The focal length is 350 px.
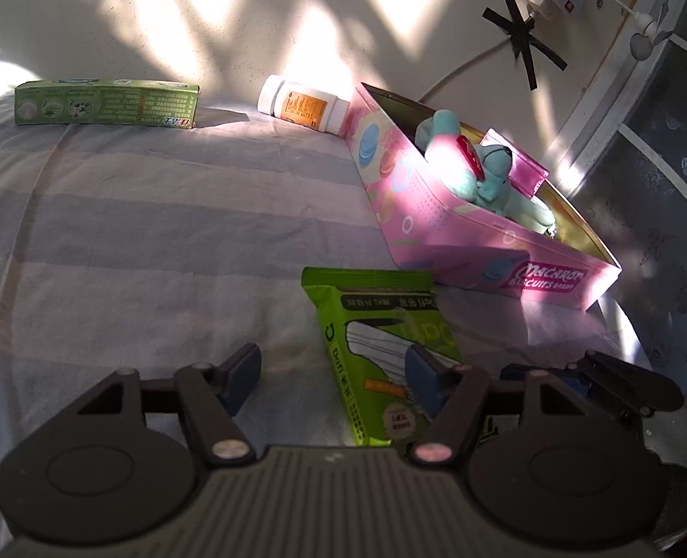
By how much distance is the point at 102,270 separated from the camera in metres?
0.154

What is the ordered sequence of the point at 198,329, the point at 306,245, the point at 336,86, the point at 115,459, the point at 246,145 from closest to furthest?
the point at 115,459 < the point at 198,329 < the point at 306,245 < the point at 246,145 < the point at 336,86

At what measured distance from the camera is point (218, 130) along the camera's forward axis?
0.305 metres

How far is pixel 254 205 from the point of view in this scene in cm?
24.0

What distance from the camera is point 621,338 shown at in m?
0.359

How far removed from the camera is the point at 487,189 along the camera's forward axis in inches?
11.40

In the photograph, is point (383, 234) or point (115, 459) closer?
point (115, 459)

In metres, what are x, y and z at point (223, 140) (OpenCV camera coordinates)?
(-0.113, -0.131, 0.293)

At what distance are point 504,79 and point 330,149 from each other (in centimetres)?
35.9

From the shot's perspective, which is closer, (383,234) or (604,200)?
(383,234)

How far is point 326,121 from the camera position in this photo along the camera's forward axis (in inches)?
14.74

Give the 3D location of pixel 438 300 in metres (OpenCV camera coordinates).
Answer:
(0.070, 0.016, 0.247)

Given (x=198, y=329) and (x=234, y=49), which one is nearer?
(x=198, y=329)

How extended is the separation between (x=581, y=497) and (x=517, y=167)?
1.427 ft

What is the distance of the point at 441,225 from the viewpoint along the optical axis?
0.727 ft

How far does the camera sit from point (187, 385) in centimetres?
8.4

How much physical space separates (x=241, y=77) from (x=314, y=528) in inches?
17.79

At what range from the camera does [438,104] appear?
0.477m

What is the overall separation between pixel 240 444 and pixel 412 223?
20.6 cm

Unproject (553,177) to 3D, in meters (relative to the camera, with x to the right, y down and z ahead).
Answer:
(0.464, -0.218, 0.631)

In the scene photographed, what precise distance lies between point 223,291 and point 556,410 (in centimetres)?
16.4

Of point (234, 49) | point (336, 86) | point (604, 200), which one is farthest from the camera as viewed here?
point (604, 200)

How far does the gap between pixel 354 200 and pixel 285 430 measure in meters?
0.211
